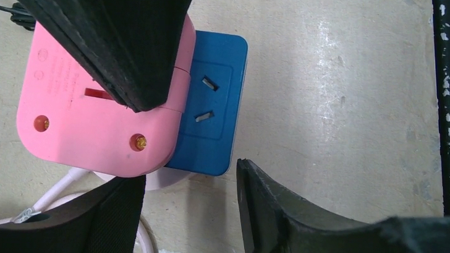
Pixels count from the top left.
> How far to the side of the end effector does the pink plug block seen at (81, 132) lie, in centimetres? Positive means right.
-3.6
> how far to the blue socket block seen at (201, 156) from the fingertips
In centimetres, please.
4.5
